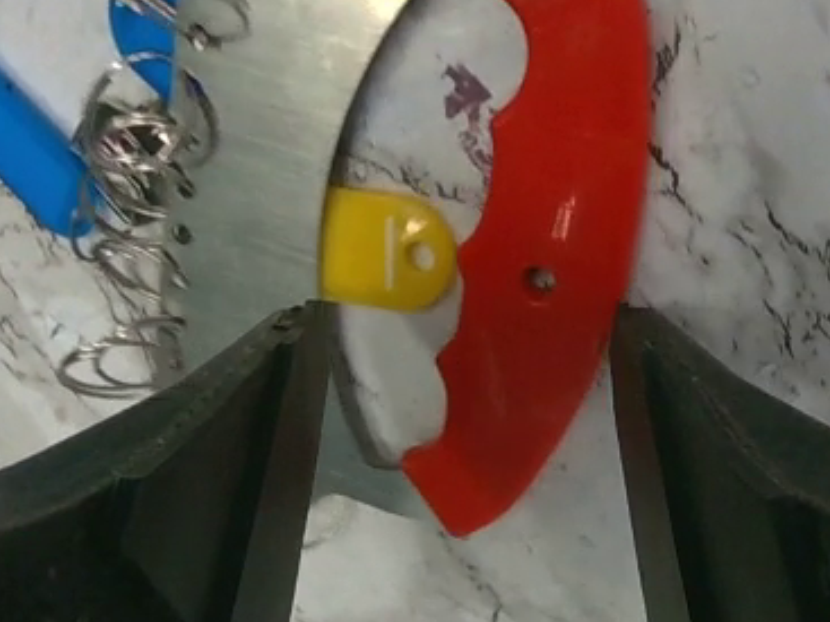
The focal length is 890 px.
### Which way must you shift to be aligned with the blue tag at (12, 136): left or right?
left

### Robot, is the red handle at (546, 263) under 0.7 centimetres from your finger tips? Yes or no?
no

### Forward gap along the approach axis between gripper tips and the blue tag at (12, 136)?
5.2 centimetres

